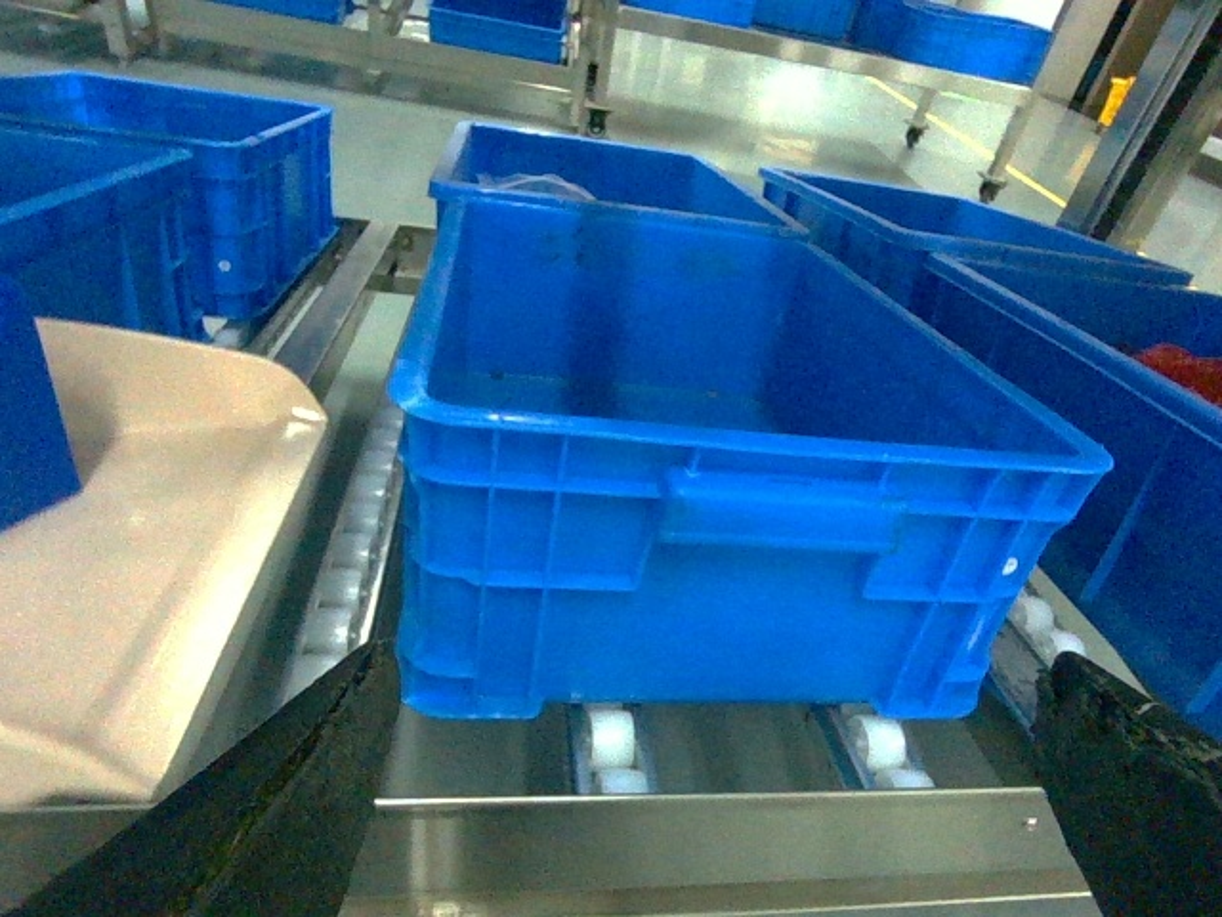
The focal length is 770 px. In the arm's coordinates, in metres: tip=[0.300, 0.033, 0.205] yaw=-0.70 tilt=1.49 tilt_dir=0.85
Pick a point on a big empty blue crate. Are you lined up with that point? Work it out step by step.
Big empty blue crate: at (724, 516)
Where the gripper would land if lowered vertically: below the image
Gap right in the image ~ 0.052 m
Gap up in the image ~ 0.180 m
Image right, in the arm's axes = (cos(yaw), sin(yaw)) = (cos(-0.70), sin(-0.70)) = (0.765, -0.644)
Image up, in the arm's axes = (-sin(yaw), cos(yaw)) = (0.644, 0.765)
Move = gap right * image right + gap up * image up = 0.052 * (0.765, -0.644) + 0.180 * (0.644, 0.765) = (0.156, 0.104) m
Target = tip + move = (0.300, 0.033) + (0.156, 0.104) = (0.456, 0.137) m
Distance to move = sqrt(0.156**2 + 0.104**2) = 0.187 m
Lined up (within 0.02 m)? 0.187 >= 0.02, so no
